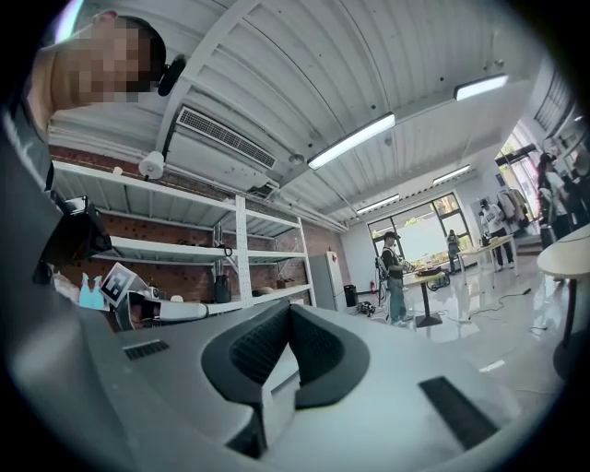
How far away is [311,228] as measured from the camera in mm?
3689

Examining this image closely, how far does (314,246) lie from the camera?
11.606ft

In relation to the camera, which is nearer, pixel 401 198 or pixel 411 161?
pixel 411 161

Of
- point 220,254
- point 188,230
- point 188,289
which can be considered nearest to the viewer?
point 220,254

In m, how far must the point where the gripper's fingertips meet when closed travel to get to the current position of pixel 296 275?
2.62

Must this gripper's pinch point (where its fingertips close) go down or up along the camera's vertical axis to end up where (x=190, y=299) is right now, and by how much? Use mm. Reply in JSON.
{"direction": "down", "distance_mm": 617}

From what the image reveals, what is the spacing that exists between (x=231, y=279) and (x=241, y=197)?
100.7cm

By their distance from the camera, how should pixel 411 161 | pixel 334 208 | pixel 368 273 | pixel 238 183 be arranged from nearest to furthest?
pixel 238 183, pixel 411 161, pixel 334 208, pixel 368 273

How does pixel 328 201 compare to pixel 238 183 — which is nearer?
pixel 238 183

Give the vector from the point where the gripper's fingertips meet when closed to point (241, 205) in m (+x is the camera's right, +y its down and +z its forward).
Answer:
(-0.481, -0.349, 1.192)

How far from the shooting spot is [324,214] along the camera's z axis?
153.26 inches

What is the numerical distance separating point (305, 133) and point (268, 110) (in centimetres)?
58.0

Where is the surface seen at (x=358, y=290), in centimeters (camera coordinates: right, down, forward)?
(247.5, 207.7, 470.8)

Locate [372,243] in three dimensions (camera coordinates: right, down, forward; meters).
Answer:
(3.014, 0.315, 4.743)

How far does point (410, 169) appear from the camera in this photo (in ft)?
8.09

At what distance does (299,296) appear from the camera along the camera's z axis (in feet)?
8.16

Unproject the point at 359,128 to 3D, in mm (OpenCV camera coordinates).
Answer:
(748, -1191, 1235)

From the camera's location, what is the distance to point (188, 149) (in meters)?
1.17

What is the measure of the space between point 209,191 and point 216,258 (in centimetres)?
109.5

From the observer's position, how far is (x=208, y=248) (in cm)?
95.7

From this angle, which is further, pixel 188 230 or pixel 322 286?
pixel 322 286

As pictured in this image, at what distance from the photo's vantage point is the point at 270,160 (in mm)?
1687

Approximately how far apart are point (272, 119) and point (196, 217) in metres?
1.41

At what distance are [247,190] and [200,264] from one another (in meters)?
1.27

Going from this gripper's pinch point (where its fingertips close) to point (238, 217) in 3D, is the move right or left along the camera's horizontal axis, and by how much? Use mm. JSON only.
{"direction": "left", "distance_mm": 486}

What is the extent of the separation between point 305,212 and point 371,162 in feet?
5.68

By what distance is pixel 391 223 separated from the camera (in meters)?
4.49
